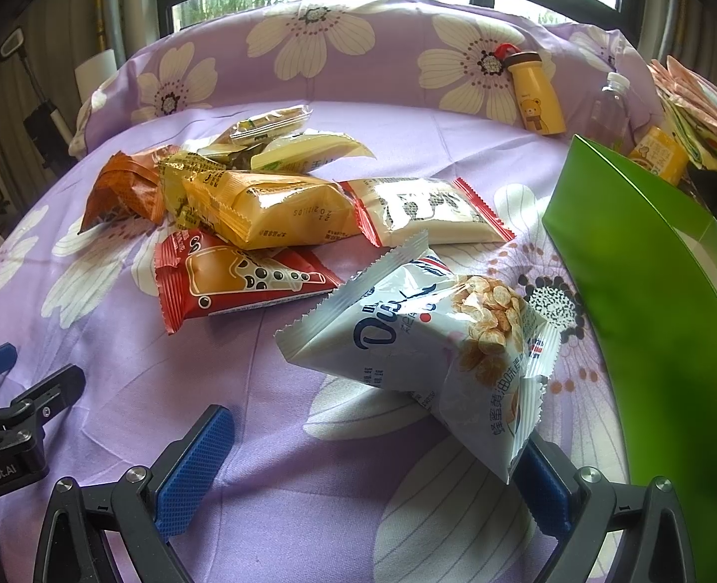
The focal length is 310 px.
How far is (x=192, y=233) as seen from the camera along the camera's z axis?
127 mm

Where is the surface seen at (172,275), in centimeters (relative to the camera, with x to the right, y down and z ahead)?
(-7.7, -0.8, 11.1)

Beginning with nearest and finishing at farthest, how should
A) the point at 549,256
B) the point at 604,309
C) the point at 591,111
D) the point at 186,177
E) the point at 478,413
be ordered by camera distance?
the point at 478,413 < the point at 604,309 < the point at 186,177 < the point at 549,256 < the point at 591,111

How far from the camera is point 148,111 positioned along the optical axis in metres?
0.452

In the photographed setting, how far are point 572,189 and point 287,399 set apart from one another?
7.60 inches

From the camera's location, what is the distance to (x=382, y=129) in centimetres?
29.4

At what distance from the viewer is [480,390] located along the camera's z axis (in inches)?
2.91

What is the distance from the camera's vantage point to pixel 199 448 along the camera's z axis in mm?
75

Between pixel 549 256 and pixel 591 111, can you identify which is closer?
pixel 549 256

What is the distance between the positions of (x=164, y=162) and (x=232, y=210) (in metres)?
0.081

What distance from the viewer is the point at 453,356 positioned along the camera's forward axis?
3.00 inches

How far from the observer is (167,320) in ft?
0.331

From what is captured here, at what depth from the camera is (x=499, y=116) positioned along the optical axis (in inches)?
15.57

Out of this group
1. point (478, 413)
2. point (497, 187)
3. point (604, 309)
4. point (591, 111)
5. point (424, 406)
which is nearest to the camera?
point (478, 413)

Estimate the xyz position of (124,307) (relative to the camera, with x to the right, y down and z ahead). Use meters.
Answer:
(-0.131, 0.006, 0.136)

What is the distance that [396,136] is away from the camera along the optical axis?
11.00 inches

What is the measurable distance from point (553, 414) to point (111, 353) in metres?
0.206

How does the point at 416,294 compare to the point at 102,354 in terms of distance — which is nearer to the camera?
the point at 416,294

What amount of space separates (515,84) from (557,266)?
1.255 ft

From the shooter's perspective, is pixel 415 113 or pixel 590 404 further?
pixel 415 113

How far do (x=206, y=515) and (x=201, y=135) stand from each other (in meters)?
0.368

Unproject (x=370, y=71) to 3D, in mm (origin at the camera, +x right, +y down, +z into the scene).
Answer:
(16, -351, 397)

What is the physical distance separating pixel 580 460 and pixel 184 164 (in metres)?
0.244
